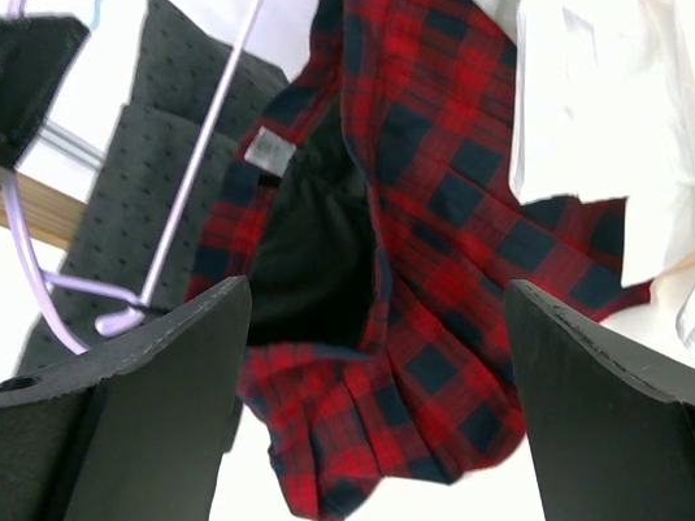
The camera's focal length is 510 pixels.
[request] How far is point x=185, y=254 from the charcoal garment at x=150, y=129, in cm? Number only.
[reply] 10.8
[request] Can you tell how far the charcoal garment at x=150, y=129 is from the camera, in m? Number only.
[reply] 0.430
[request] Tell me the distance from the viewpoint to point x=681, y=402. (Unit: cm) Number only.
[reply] 6.8
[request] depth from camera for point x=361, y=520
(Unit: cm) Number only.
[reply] 56.6
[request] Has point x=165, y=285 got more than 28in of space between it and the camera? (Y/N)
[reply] N.
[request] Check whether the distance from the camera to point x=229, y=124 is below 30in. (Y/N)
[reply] Y.
